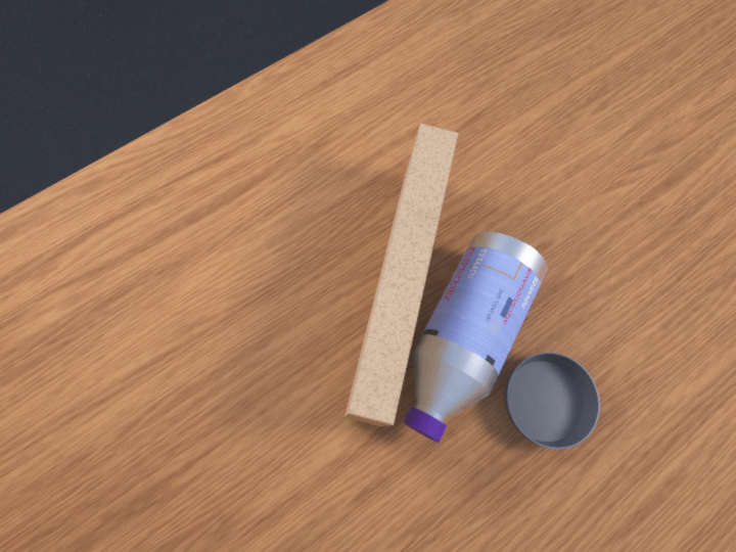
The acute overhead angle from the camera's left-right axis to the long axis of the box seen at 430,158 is 76°.
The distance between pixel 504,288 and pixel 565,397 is 11.8 cm.
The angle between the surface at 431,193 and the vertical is 90°.
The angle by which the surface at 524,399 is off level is 0°.
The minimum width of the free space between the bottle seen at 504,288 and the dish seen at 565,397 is 1.4 cm.
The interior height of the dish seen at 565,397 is 1.9 cm.
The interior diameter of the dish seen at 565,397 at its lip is 7.3 cm.
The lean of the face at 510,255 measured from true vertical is 84°.
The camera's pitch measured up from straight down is 17°.
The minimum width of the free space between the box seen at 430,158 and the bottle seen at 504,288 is 0.9 cm.
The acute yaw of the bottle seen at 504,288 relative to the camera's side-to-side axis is 61°.
